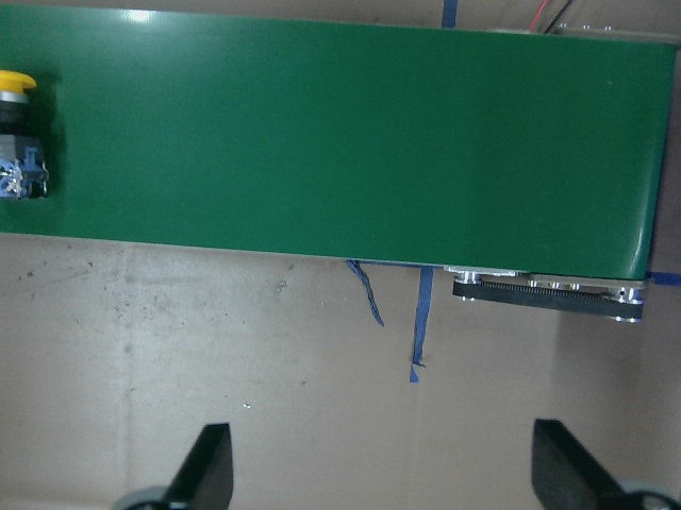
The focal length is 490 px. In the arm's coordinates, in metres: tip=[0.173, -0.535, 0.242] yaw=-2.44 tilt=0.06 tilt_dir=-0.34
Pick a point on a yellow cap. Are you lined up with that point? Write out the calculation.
Yellow cap: pixel (13, 82)
Where the gripper would land: (368, 308)
Offset right in the picture ~ -0.221 m
Offset up in the picture ~ 0.165 m
Picture right, in the arm's axes = (cos(yaw), sin(yaw)) = (cos(-2.44), sin(-2.44)) = (-0.764, -0.645)
Picture up, in the arm's axes = (-sin(yaw), cos(yaw)) = (0.645, -0.764)
Move = offset right * picture right + offset up * picture up = -0.221 * (-0.764, -0.645) + 0.165 * (0.645, -0.764) = (0.275, 0.016) m
New position = tip + move = (0.173, -0.535) + (0.275, 0.016) = (0.448, -0.519) m
Length of the move = sqrt(0.275**2 + 0.016**2) = 0.275 m
Lined up (within 0.02 m)? 0.275 >= 0.02, so no
